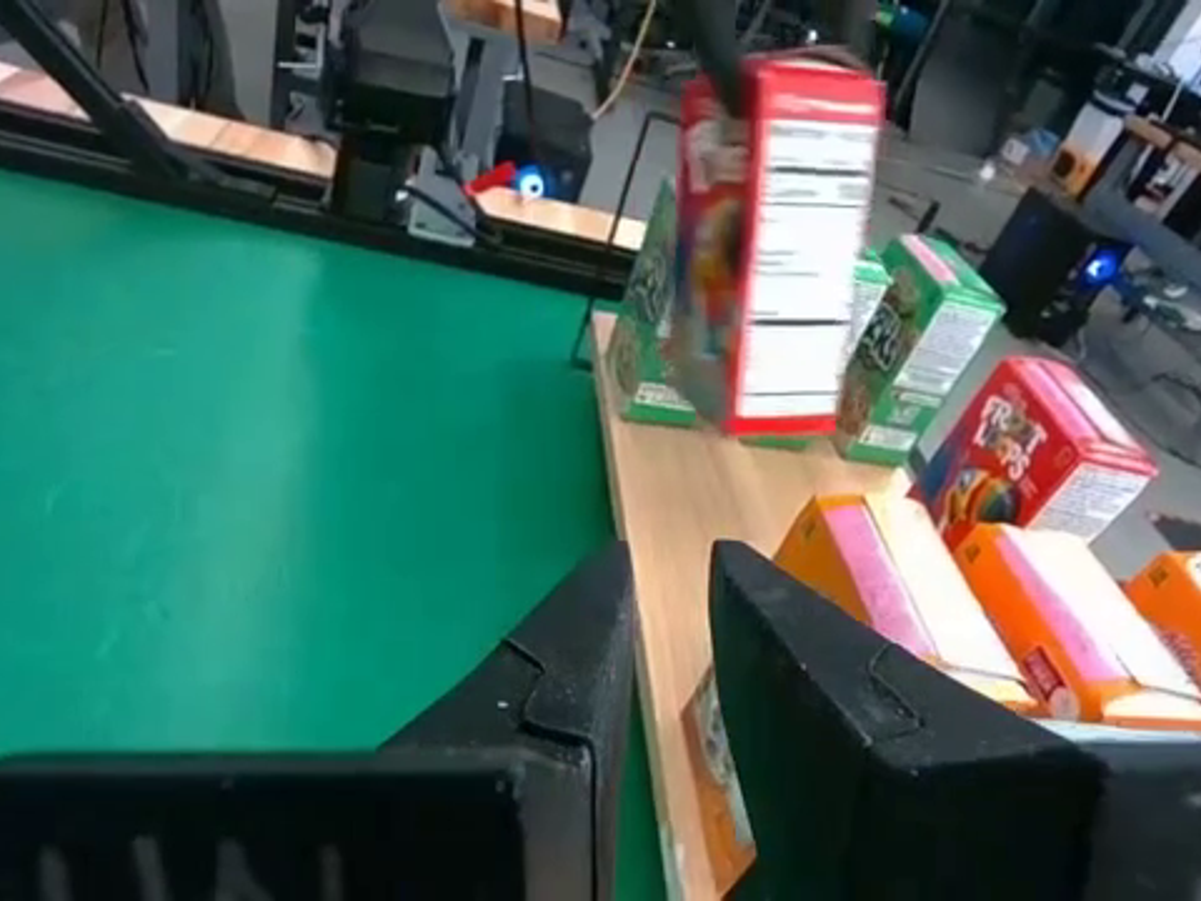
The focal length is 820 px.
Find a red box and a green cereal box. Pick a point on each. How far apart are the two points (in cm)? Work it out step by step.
Red box: at (1042, 464), depth ~ 35.0 cm
Green cereal box: at (942, 309), depth ~ 43.5 cm
Difference in the image plane ~ 8.1 cm
Depth difference = 43.5 - 35.0 = 8.5 cm
Distance = sqrt(difference in the image plane**2 + depth difference**2) = sqrt(8.1**2 + 8.5**2) = 11.7 cm
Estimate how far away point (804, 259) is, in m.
0.269
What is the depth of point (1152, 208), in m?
3.294
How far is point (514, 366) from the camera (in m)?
0.555
